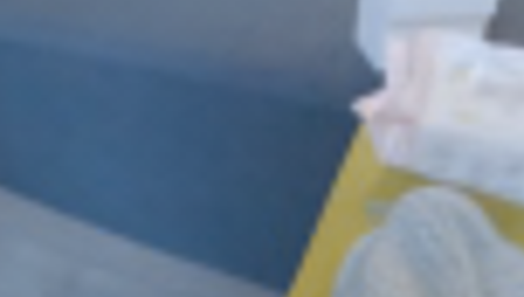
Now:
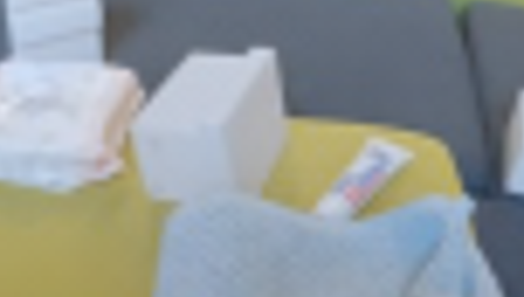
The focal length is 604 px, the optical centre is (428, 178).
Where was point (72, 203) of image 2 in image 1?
out of view
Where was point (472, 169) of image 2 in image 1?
out of view
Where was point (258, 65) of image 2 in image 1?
out of view
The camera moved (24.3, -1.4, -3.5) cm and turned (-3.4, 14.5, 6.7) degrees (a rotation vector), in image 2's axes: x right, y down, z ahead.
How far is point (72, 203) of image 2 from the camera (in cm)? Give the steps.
Match in image 1: out of view, so can't triangulate
Depth: about 36.8 cm
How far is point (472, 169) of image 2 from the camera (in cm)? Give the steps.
Match in image 1: out of view, so can't triangulate
Depth: about 58.9 cm
